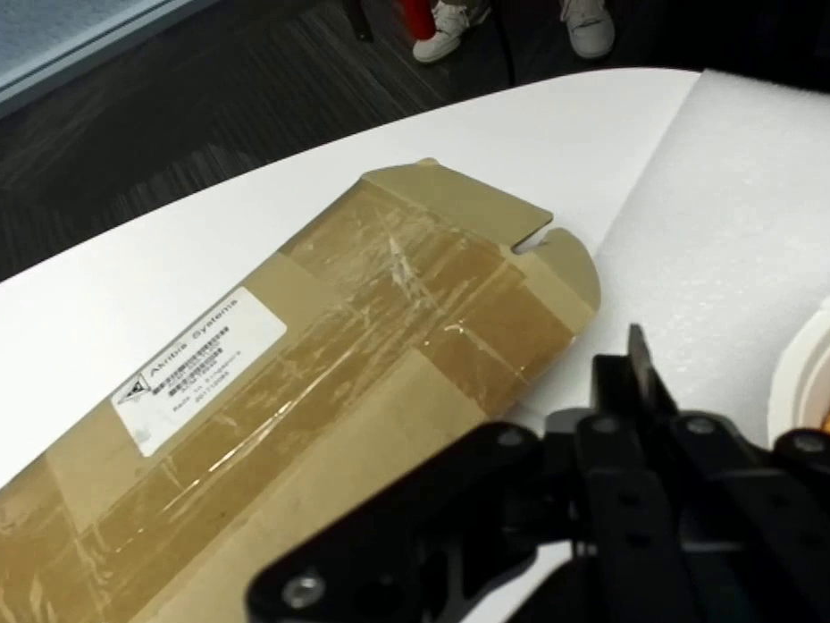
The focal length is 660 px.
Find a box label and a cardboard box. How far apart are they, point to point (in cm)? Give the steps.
Box label: at (167, 391), depth ~ 28.7 cm
Cardboard box: at (378, 342), depth ~ 26.2 cm
Gap across the image ~ 9.9 cm
Depth gap = 28.7 - 26.2 = 2.5 cm
Straight-line distance = sqrt(gap across the image**2 + depth gap**2) = sqrt(9.9**2 + 2.5**2) = 10.2 cm
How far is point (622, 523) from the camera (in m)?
0.092
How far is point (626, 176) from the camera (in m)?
0.360
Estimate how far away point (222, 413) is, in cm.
26.7
